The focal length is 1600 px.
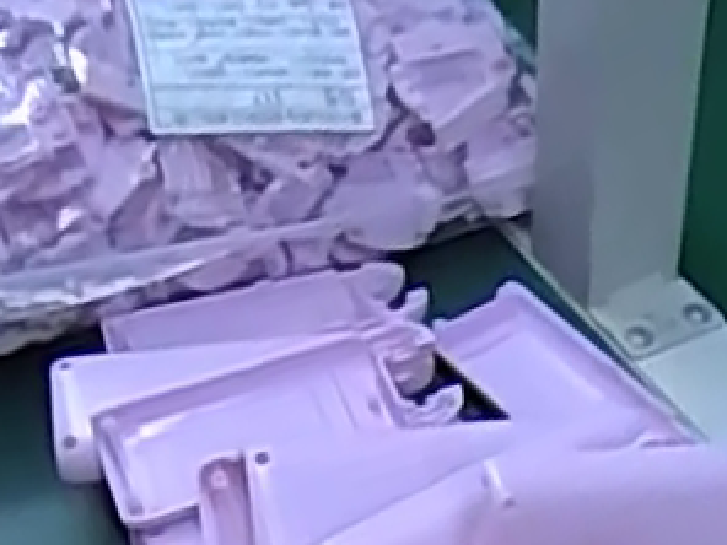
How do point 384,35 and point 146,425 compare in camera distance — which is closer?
point 146,425

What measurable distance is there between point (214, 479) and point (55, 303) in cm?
10.4

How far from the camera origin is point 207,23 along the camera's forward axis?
1.797ft

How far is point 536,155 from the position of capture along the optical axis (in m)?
0.58

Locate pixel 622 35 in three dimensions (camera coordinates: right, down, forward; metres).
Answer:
(0.087, -0.079, 0.540)

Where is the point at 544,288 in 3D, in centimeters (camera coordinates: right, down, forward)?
(6.5, 0.6, 57.4)

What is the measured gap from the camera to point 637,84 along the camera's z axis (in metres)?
0.55

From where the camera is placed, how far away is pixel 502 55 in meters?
0.59

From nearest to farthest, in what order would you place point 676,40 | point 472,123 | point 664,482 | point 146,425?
point 664,482 → point 146,425 → point 676,40 → point 472,123

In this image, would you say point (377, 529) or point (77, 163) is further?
point (77, 163)

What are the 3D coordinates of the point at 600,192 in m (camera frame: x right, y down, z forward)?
(0.084, -0.028, 0.565)

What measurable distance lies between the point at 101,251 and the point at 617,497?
20.0 cm

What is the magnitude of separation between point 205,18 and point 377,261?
10.4cm

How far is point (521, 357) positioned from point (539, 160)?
75mm

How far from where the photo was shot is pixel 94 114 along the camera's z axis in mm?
530

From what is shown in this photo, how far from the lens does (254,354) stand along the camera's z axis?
500 mm

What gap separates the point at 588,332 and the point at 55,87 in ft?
0.65

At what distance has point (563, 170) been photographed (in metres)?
0.58

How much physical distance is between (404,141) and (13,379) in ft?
0.52

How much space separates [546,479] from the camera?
16.54 inches

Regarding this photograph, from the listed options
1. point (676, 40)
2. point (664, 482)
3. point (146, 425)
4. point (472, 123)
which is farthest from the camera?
point (472, 123)

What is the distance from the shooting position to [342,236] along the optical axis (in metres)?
0.57

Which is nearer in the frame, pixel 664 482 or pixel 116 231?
pixel 664 482
